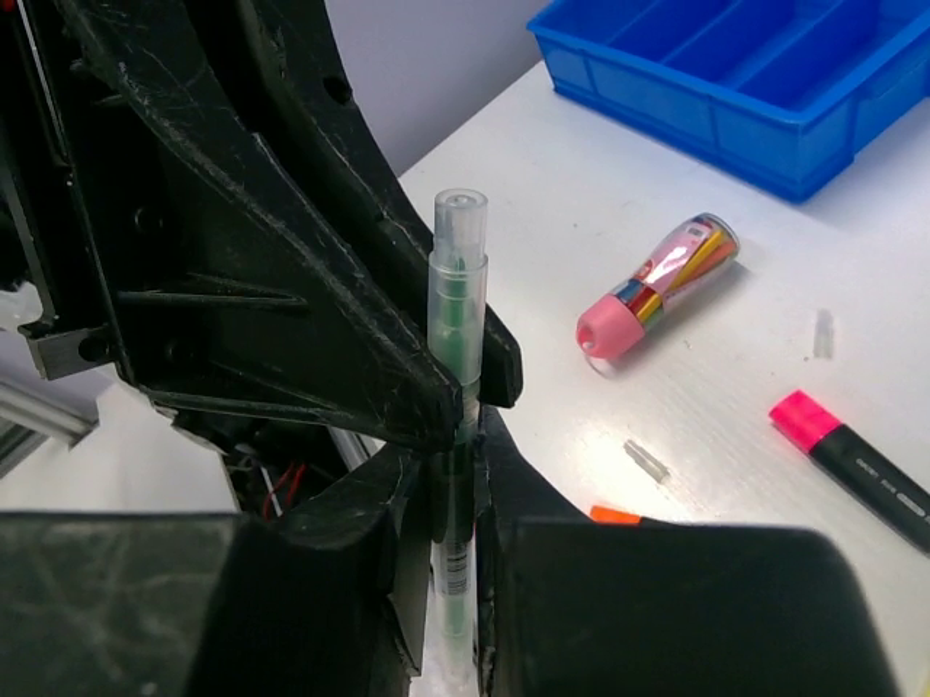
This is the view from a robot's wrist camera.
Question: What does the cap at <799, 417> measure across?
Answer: 3 cm

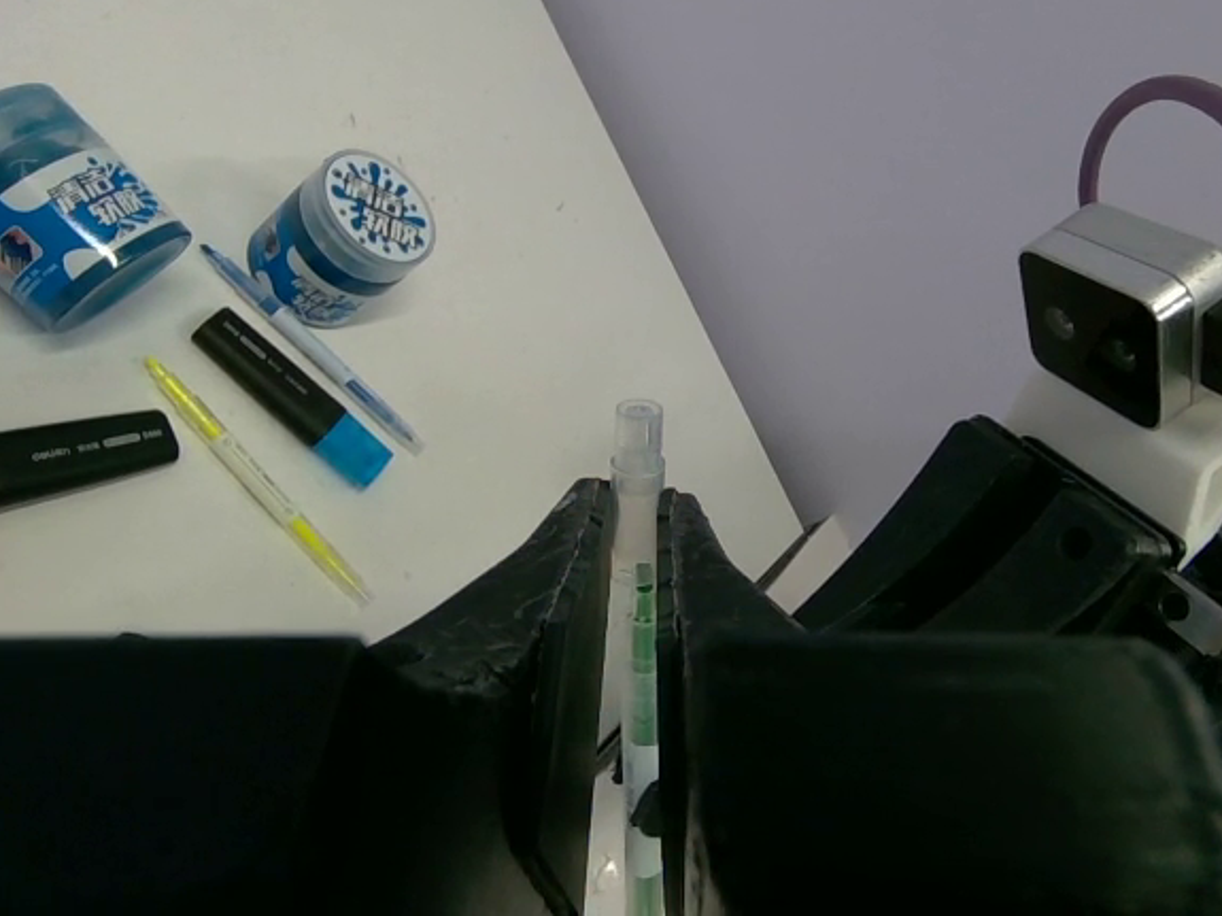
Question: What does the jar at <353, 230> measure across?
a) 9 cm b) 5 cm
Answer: a

